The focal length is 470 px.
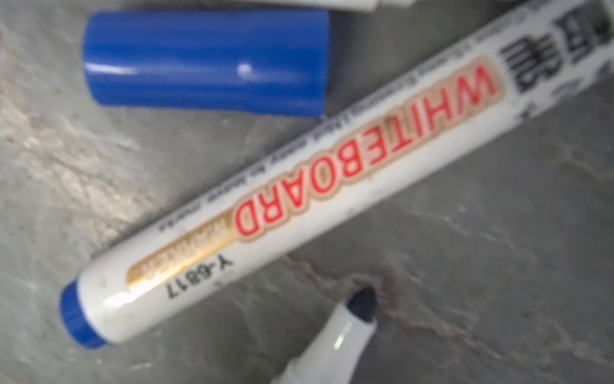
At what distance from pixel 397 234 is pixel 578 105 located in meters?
0.033

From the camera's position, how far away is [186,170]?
80mm

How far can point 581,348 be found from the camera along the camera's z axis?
0.090 m

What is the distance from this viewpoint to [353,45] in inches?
3.00

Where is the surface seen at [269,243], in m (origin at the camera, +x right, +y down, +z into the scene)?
(-0.006, 0.007, 0.070)

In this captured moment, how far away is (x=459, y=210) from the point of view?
0.083 meters

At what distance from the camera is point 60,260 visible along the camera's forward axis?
8.2cm

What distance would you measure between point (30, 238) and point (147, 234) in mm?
27

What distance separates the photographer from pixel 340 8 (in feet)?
0.223

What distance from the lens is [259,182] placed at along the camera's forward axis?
6.9cm

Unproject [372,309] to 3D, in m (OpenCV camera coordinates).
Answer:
(0.011, 0.020, 0.083)

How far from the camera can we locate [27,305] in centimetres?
8.4

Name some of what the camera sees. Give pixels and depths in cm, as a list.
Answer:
- cap (204, 60): 6.5 cm

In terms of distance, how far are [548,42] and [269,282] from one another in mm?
54

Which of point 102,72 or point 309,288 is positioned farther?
point 309,288

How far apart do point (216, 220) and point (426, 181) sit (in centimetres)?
3.6
